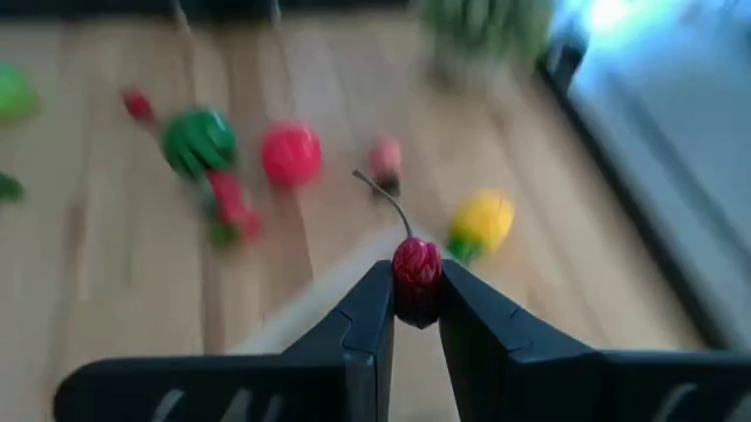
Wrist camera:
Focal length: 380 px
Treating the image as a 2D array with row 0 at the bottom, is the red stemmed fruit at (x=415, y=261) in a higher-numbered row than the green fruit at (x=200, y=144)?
no
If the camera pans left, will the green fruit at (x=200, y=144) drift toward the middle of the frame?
yes
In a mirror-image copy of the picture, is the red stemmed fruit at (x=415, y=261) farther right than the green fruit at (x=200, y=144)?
no
